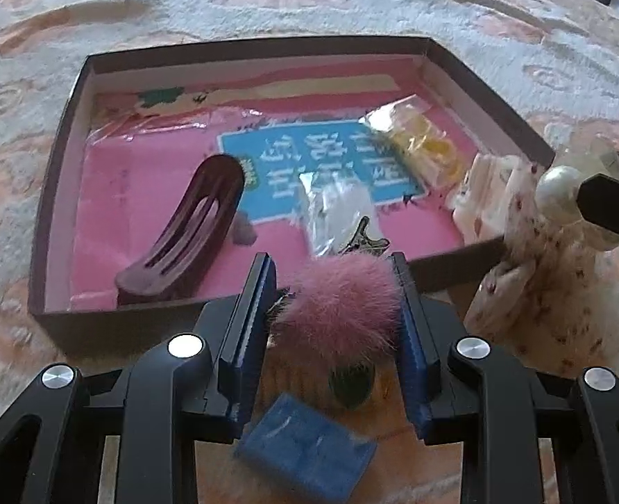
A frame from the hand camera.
Q: What's the camera's distance to the floral cloth at (522, 278)? Roughly is fine.
A: 18 centimetres
Q: Is the shallow box at (51, 208) or is the pink fluffy pompom at (338, 313) the farther one from the camera?
A: The shallow box
Q: Estimate the camera's range to the blue block at (304, 448). Roughly is fine.
A: 14 centimetres
Q: how far the floral cloth at (522, 278) from the dark red hair clip at (189, 236)
Roughly is fine.
A: 16 centimetres
